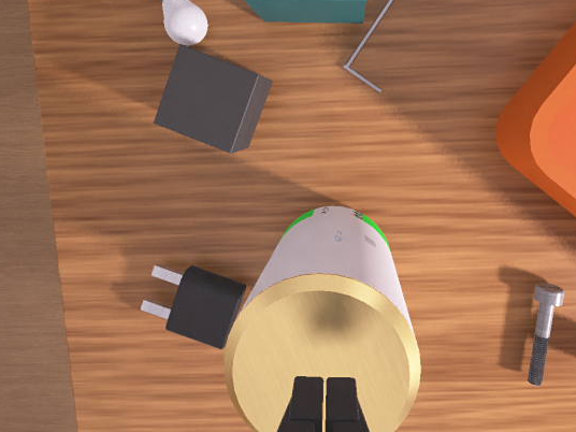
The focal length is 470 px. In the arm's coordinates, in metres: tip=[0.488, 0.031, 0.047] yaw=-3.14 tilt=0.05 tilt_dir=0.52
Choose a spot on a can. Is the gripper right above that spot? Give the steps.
Can: at (325, 324)
Spot straight below the gripper: (328, 354)
Offset right in the picture ≈ -0.001 m
Offset up in the picture ≈ 0.010 m
Picture right, in the arm's axes = (cos(yaw), sin(yaw)) = (cos(-3.14), sin(-3.14)) = (-1.000, -0.002)
Picture up, in the arm's axes = (-sin(yaw), cos(yaw)) = (0.002, -1.000)
Move = offset right * picture right + offset up * picture up = -0.001 * (-1.000, -0.002) + 0.010 * (0.002, -1.000) = (0.001, -0.010) m
Target = tip + move = (0.488, 0.031) + (0.001, -0.010) = (0.489, 0.021) m
Distance to move = sqrt(0.001^2 + (-0.010)^2) = 0.010 m
Lined up (within 0.02 m)? 0.010 < 0.02, so yes
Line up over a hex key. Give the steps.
Hex key: at (374, 27)
Spot straight below the gripper: (328, 354)
Offset right in the picture ≈ 0.016 m
Offset up in the picture ≈ 0.124 m
Picture right, in the arm's axes = (cos(yaw), sin(yaw)) = (cos(-3.14), sin(-3.14)) = (-1.000, -0.002)
Picture up, in the arm's axes = (-sin(yaw), cos(yaw)) = (0.002, -1.000)
Move = offset right * picture right + offset up * picture up = 0.016 * (-1.000, -0.002) + 0.124 * (0.002, -1.000) = (-0.016, -0.124) m
Target = tip + move = (0.488, 0.031) + (-0.016, -0.124) = (0.472, -0.093) m
Distance to move = sqrt((-0.016)^2 + (-0.124)^2) = 0.125 m
Already lined up (within 0.02 m)? 0.125 >= 0.02, so no
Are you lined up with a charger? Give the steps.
Charger: at (199, 304)
Spot straight below the gripper: (328, 354)
Offset right in the picture ≈ -0.076 m
Offset up in the picture ≈ -0.031 m (measured in the arm's xy plane; from this camera angle, the point appears above the landing spot)
Picture right, in the arm's axes = (cos(yaw), sin(yaw)) = (cos(-3.14), sin(-3.14)) = (-1.000, -0.002)
Picture up, in the arm's axes = (-sin(yaw), cos(yaw)) = (0.002, -1.000)
Move = offset right * picture right + offset up * picture up = -0.076 * (-1.000, -0.002) + (-0.031) * (0.002, -1.000) = (0.076, 0.031) m
Target = tip + move = (0.488, 0.031) + (0.076, 0.031) = (0.564, 0.062) m
Distance to move = sqrt(0.076^2 + 0.031^2) = 0.082 m
Lined up (within 0.02 m)? 0.082 >= 0.02, so no
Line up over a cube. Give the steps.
Cube: at (212, 100)
Spot straight below the gripper: (328, 354)
Offset right in the picture ≈ -0.062 m
Offset up in the picture ≈ 0.081 m
Picture right, in the arm's axes = (cos(yaw), sin(yaw)) = (cos(-3.14), sin(-3.14)) = (-1.000, -0.002)
Picture up, in the arm's axes = (-sin(yaw), cos(yaw)) = (0.002, -1.000)
Move = offset right * picture right + offset up * picture up = -0.062 * (-1.000, -0.002) + 0.081 * (0.002, -1.000) = (0.062, -0.081) m
Target = tip + move = (0.488, 0.031) + (0.062, -0.081) = (0.550, -0.050) m
Distance to move = sqrt(0.062^2 + (-0.081)^2) = 0.102 m
Already lined up (within 0.02 m)? 0.102 >= 0.02, so no
